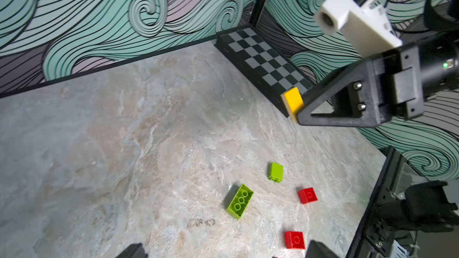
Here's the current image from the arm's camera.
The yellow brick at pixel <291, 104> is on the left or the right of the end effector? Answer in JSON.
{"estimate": "right"}

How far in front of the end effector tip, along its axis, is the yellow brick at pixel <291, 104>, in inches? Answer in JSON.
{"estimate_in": 6.5}

